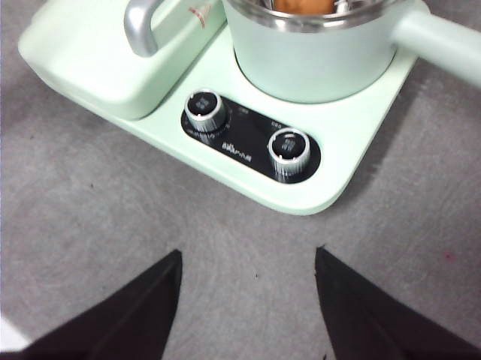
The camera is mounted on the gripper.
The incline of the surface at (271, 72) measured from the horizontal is 89°.
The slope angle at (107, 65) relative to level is 4°.
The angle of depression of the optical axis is 64°.
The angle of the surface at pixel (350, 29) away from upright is 3°.
